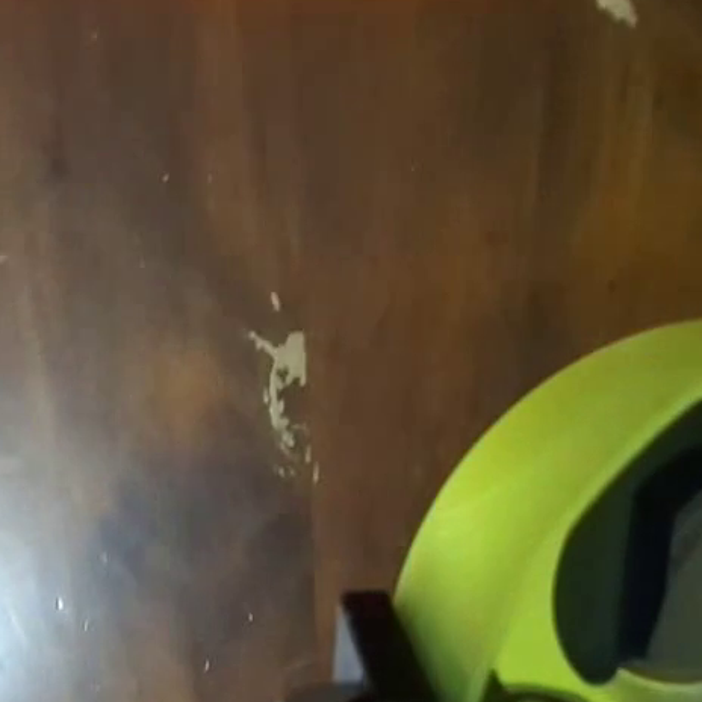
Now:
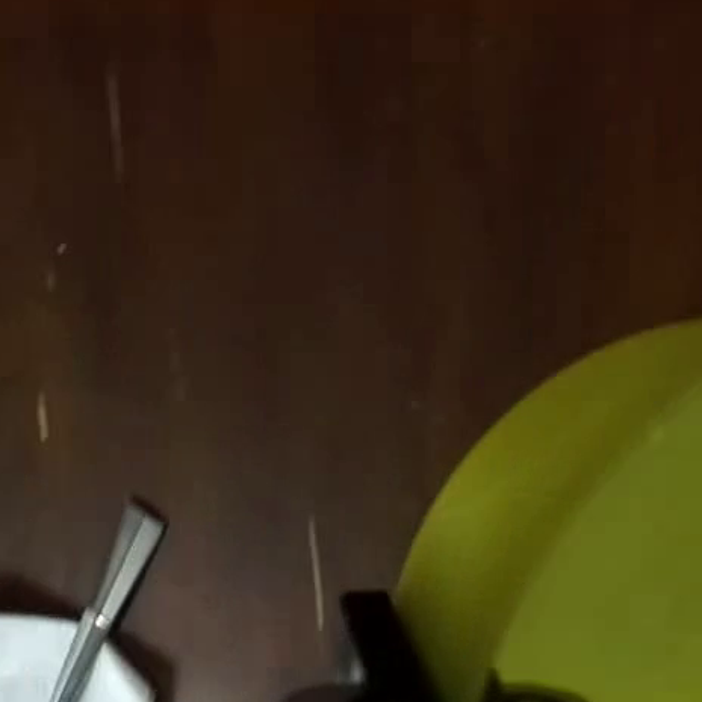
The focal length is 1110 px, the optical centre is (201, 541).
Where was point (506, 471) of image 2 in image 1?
moved
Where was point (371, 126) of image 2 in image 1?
out of view
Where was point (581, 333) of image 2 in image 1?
out of view
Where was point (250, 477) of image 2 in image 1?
out of view
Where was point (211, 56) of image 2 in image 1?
out of view
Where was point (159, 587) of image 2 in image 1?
out of view
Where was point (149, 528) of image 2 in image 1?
out of view
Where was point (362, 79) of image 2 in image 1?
out of view
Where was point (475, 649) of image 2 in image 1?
on the gripper
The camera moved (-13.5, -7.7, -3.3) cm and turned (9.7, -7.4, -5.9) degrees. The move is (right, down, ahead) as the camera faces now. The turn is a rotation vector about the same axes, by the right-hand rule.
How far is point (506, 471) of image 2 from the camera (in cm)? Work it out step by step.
Same point in image 1: it moved, so can't triangulate
Depth: about 14.7 cm
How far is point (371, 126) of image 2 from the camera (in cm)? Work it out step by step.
Same point in image 1: out of view, so can't triangulate
Depth: about 35.1 cm
